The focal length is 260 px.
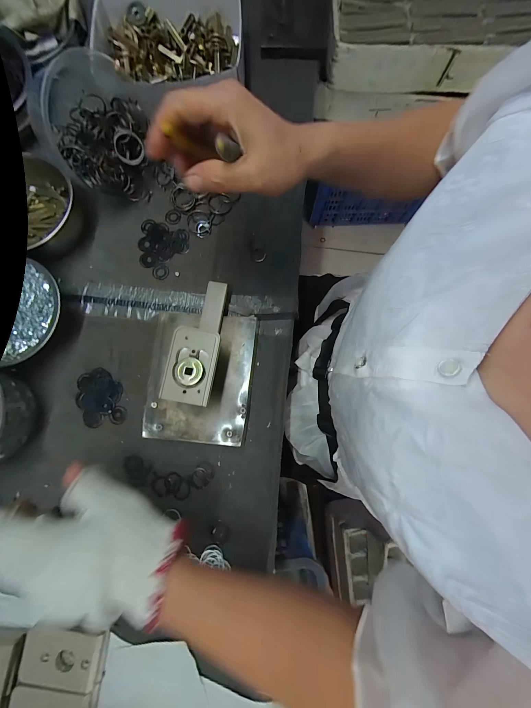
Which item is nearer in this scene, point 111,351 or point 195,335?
point 195,335

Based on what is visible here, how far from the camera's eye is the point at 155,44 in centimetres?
35.9

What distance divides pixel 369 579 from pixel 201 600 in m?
0.580

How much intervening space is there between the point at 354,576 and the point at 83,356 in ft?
2.259

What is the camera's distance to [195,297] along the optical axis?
34.5 centimetres

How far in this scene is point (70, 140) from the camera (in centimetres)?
33.0

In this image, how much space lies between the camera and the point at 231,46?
0.369 m

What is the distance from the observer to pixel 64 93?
0.323 metres

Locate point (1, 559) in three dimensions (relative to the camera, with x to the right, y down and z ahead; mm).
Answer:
(-192, 149, 187)

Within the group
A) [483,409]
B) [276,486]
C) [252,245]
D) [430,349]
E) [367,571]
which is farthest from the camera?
[367,571]

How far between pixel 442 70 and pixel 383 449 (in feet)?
2.896

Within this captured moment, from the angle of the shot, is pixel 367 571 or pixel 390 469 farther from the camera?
pixel 367 571

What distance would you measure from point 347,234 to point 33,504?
1264mm

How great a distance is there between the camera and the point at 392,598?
0.720 feet

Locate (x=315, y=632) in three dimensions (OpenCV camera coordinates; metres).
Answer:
(0.039, 0.216, 0.200)

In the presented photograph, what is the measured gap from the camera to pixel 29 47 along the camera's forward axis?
37.2cm

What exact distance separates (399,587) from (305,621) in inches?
3.47

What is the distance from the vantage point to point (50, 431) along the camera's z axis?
0.319 meters

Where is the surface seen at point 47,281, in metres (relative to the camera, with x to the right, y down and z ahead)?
(-0.257, -0.085, 0.304)

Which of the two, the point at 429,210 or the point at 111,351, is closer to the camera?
the point at 429,210

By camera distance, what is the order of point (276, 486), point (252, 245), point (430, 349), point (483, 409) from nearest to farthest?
point (483, 409), point (430, 349), point (276, 486), point (252, 245)

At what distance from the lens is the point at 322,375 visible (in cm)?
34.1

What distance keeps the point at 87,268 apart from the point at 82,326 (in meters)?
0.084
